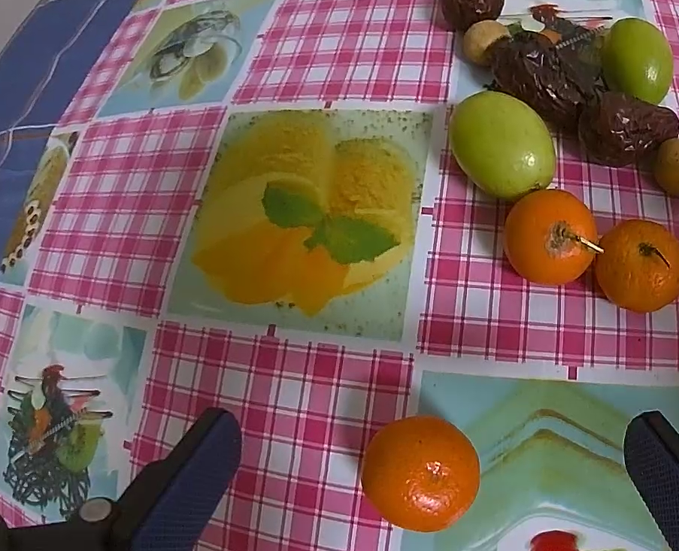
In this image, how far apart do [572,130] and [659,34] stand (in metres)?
0.075

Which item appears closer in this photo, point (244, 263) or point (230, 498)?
point (230, 498)

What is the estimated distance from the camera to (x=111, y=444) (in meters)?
0.195

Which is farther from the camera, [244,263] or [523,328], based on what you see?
[244,263]

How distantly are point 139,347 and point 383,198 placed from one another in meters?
0.137

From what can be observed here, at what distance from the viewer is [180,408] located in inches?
7.63

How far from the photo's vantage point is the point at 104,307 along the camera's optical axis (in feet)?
0.738

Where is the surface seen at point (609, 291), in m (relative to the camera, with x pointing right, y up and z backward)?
(0.098, -0.006, -0.149)

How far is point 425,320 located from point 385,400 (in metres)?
0.035

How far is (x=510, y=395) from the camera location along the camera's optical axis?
6.31 inches

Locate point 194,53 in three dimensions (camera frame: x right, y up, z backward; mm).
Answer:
(-107, 151, -284)

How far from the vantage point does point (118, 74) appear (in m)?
0.304

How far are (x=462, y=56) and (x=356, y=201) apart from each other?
10.5cm

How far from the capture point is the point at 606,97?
160mm

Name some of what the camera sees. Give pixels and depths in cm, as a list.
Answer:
- lone orange [419,473]: 13.1 cm

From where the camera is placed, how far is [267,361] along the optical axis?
19.1cm

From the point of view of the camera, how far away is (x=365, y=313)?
18.7 centimetres

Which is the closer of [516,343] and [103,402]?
[516,343]
